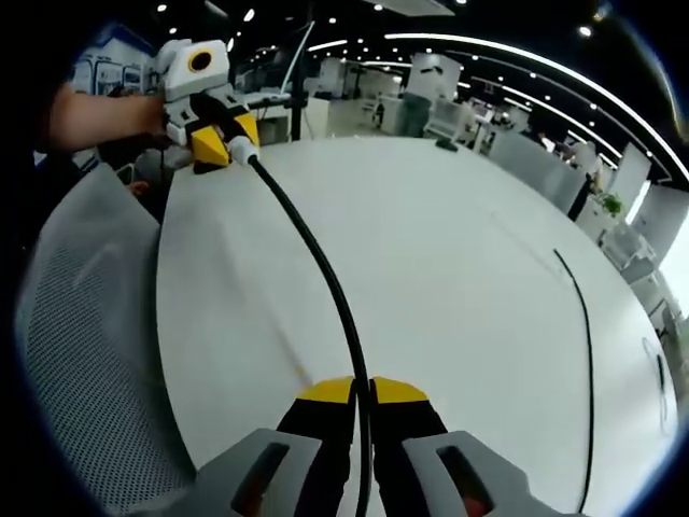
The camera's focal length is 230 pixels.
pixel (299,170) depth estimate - 431 mm.
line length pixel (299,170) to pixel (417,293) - 346 mm.
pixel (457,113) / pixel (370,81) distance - 3065 mm.
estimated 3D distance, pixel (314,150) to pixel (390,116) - 4095 mm.
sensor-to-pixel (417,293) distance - 244 mm.
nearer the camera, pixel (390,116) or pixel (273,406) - Pixel (273,406).
